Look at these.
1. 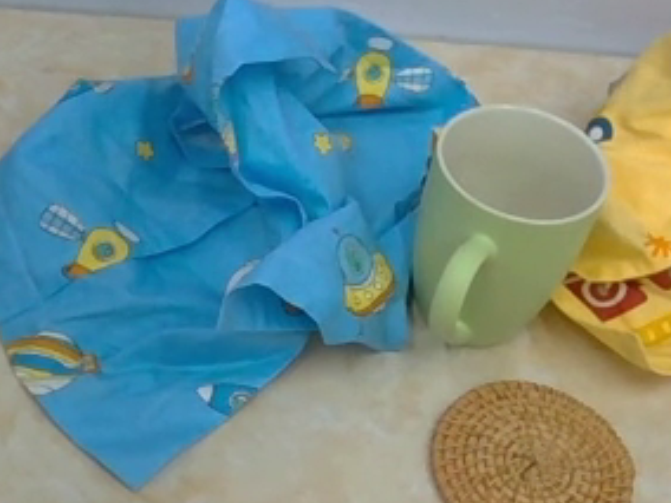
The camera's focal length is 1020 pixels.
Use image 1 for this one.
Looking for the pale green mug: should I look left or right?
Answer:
Right
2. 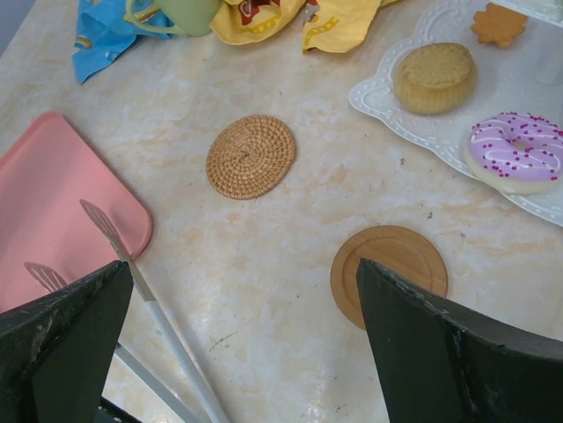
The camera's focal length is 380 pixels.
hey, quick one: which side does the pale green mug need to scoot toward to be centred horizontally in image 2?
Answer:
Right
